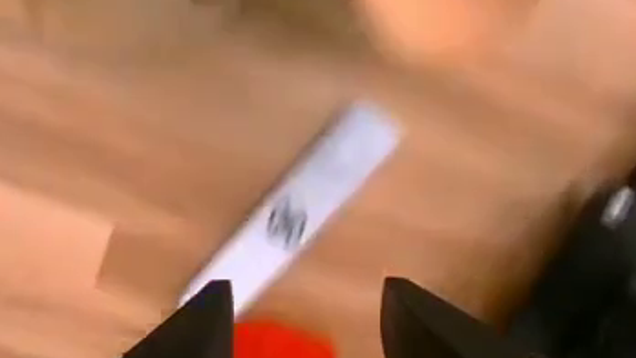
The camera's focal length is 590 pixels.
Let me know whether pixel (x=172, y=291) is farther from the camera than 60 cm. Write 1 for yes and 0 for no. 0
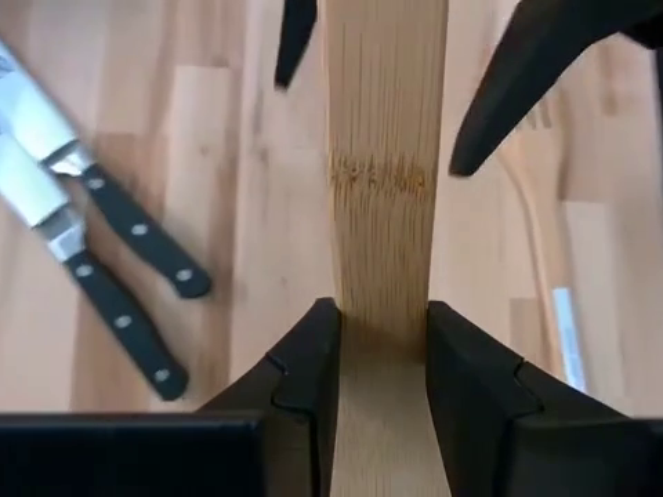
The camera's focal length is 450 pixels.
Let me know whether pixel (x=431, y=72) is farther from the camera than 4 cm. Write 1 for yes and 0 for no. 1
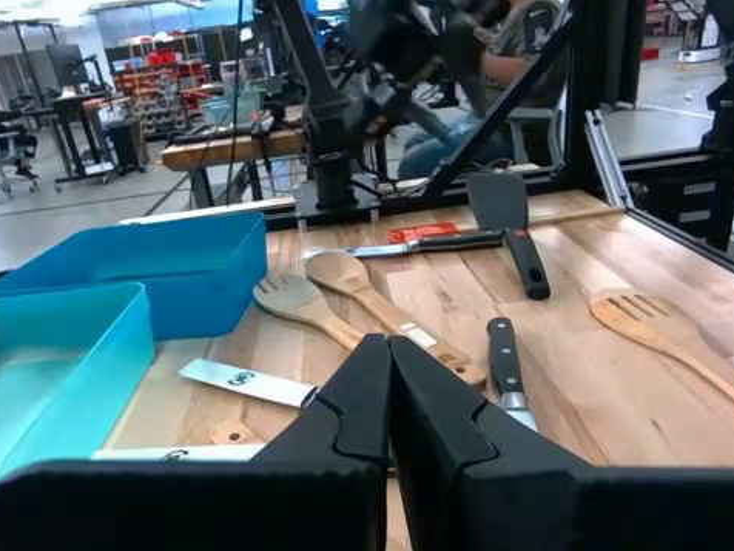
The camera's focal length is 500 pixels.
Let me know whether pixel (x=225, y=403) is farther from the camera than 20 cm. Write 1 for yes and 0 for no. 1
